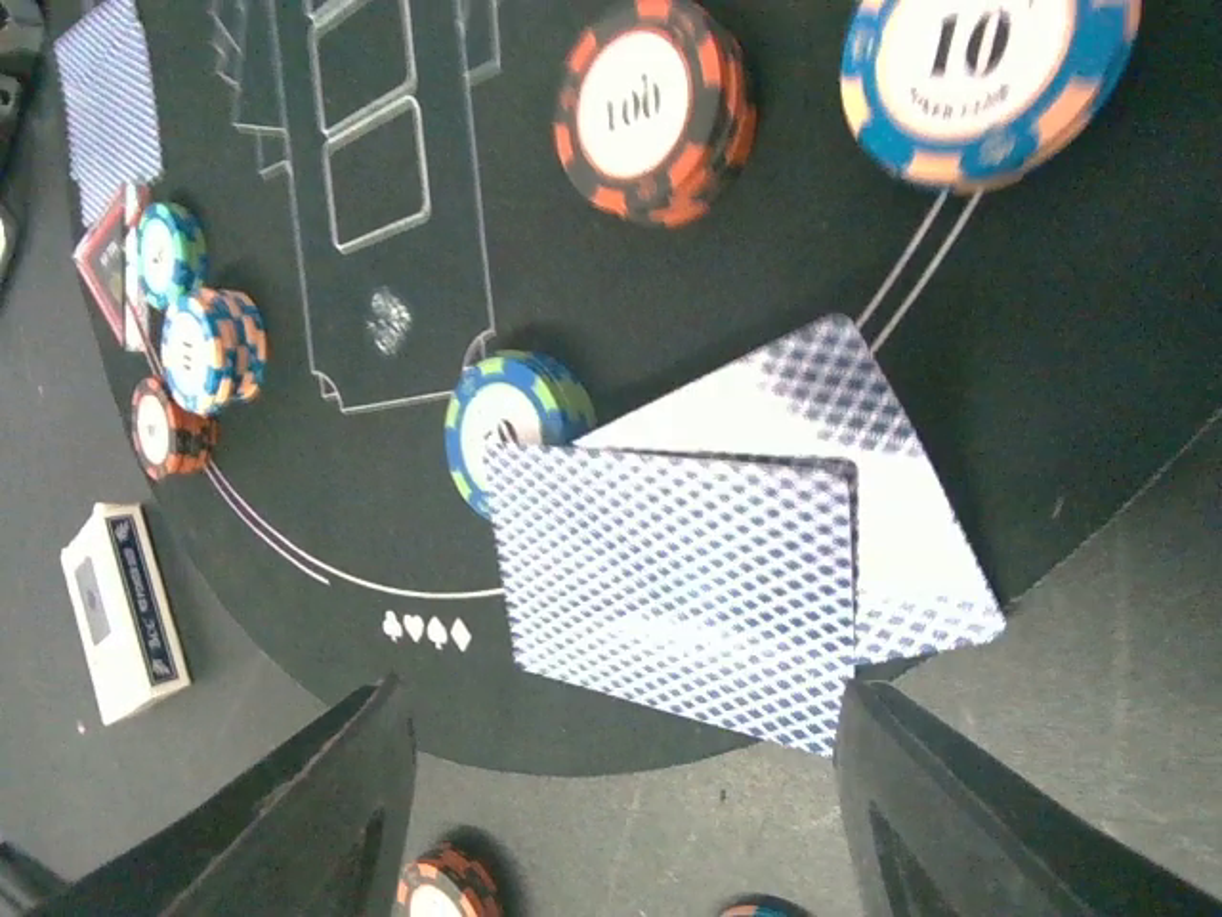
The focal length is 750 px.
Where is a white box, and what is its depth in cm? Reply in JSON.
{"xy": [125, 621], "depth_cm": 33.1}
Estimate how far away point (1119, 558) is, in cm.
11.7
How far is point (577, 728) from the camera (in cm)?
19.1
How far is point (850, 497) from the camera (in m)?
0.132
